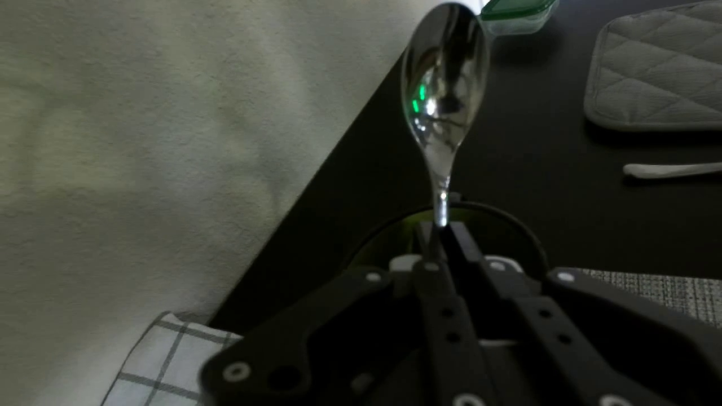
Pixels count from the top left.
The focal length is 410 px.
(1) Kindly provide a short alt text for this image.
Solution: A robotic gripper holding a metal spoon over a dark table.
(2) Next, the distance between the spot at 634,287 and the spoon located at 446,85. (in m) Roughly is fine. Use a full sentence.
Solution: The distance of the spot at 634,287 from the spoon located at 446,85 is about 0.18 m.
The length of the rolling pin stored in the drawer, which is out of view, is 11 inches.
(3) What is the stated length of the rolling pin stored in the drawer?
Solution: The stated length of the rolling pin is 11 inches.
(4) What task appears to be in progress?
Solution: Handling a spoon with a gripper
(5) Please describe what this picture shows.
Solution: A gripper holds a shiny metal spoon above a dark tabletop, with a grey quilted pad, a white-handled item and part of a green-trimmed clear container nearby, and a pale textured surface to the left.
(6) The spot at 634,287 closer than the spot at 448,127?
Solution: No
